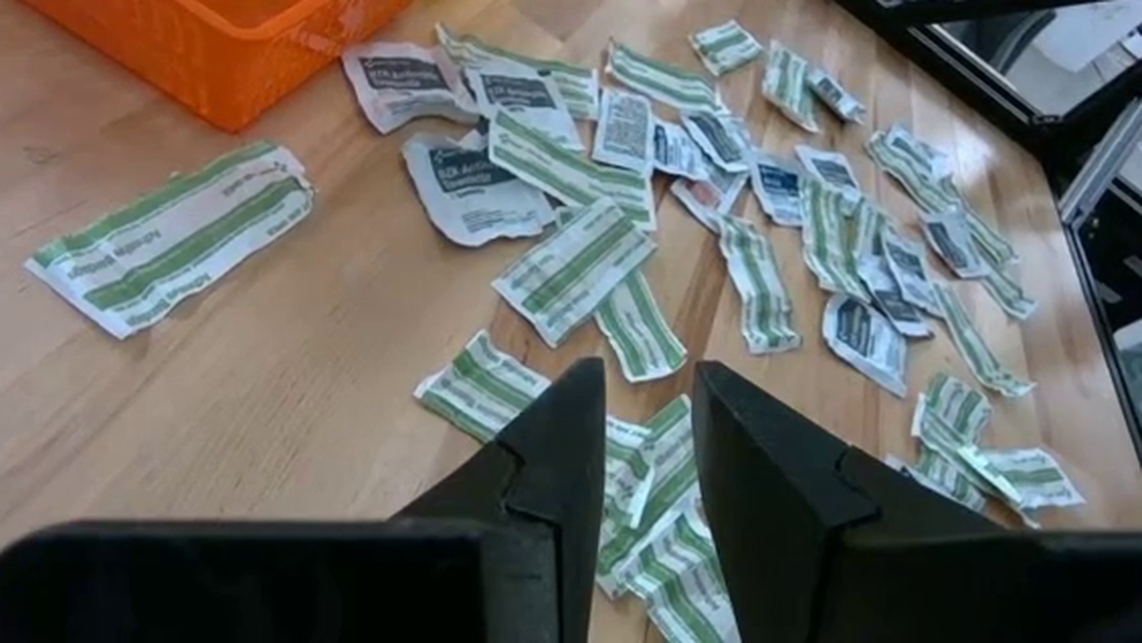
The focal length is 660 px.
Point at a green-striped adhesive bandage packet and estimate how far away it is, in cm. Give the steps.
Location: (154, 251)
Endpoints: (68, 300), (303, 178)
Apparent size = sqrt((303 - 68)^2 + (300 - 178)^2) = 265 px
Real size: about 8.1 cm
Depth = focal length * real size / apparent size = 660 * 8.1 / 265 = 20.2 cm
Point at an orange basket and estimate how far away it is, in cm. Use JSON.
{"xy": [227, 33], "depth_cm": 18.5}
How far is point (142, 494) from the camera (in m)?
0.164
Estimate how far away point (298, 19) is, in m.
0.202
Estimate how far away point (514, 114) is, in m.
0.312
